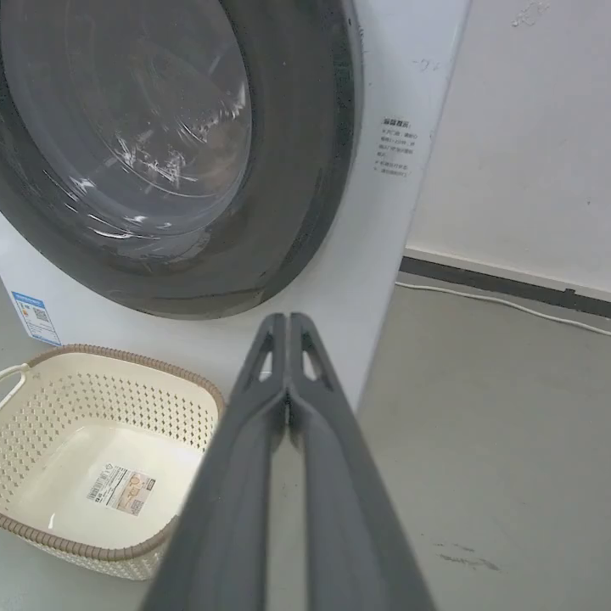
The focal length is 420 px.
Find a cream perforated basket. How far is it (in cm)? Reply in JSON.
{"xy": [73, 465], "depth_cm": 60.3}
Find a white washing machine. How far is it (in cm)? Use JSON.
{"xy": [190, 137], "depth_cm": 45.5}
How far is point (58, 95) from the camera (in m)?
0.469
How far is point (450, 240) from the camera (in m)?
0.931
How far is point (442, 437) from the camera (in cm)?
67.3
